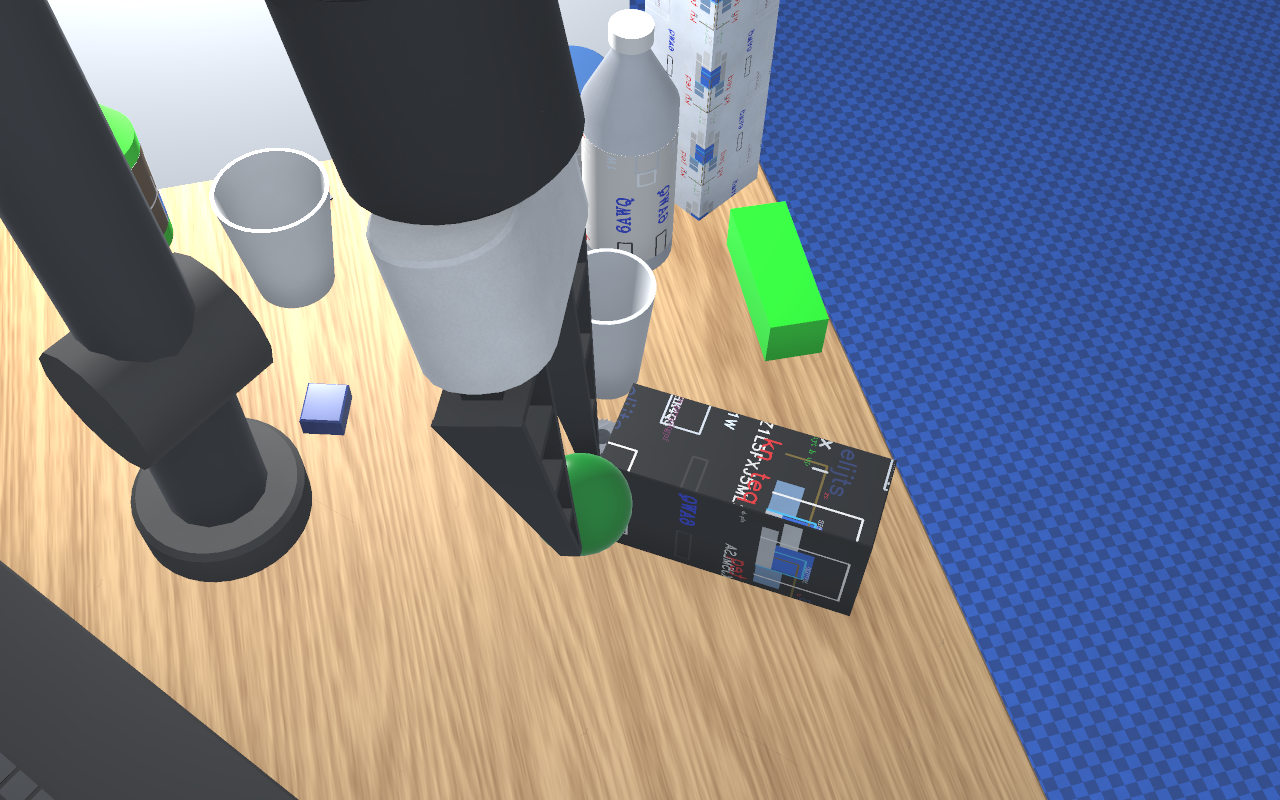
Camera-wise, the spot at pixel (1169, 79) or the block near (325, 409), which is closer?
I'd say the block near (325, 409).
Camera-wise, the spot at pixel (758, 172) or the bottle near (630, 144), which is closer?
I'd say the bottle near (630, 144).
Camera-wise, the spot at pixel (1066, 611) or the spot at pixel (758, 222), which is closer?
I'd say the spot at pixel (758, 222).
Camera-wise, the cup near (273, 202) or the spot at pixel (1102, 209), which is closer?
I'd say the cup near (273, 202).
